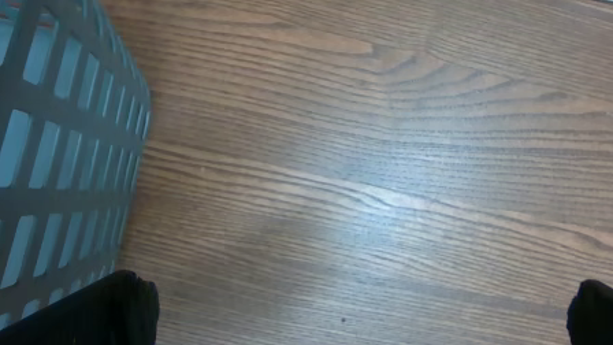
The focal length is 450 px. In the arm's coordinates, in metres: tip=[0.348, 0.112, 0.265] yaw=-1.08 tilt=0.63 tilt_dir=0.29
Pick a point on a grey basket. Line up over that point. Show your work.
Grey basket: pixel (34, 112)
Where the gripper would land: (305, 236)
Offset right in the picture: about -0.104 m
Offset up in the picture: about 0.052 m
Picture right, in the arm's axes = (cos(yaw), sin(yaw)) = (cos(-1.08), sin(-1.08)) = (0.471, -0.882)
Picture up, in the arm's axes = (-sin(yaw), cos(yaw)) = (0.882, 0.471)
Move = offset right * picture right + offset up * picture up = -0.104 * (0.471, -0.882) + 0.052 * (0.882, 0.471) = (-0.003, 0.116) m
New position = tip + move = (0.348, 0.112) + (-0.003, 0.116) = (0.345, 0.228) m
Length of the move = sqrt((-0.003)^2 + 0.116^2) = 0.116 m
Lined up before the move (within 0.02 m)? 0.116 >= 0.02, so no
